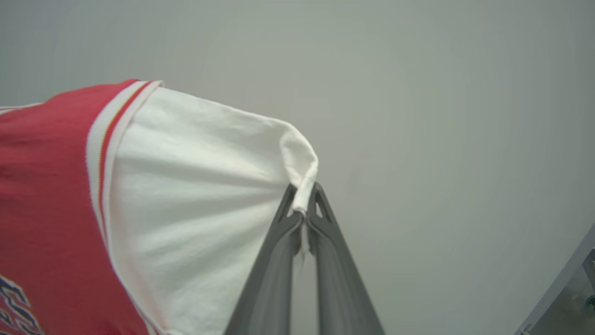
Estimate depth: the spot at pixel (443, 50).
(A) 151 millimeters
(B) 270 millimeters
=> (B) 270 millimeters
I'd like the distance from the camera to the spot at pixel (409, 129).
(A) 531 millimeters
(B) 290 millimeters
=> (B) 290 millimeters
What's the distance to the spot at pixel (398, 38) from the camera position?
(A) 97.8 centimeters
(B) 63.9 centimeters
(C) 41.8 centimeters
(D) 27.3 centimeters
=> (D) 27.3 centimeters
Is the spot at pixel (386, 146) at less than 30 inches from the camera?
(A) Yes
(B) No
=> (A) Yes
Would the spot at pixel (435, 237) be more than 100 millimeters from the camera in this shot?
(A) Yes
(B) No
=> (A) Yes
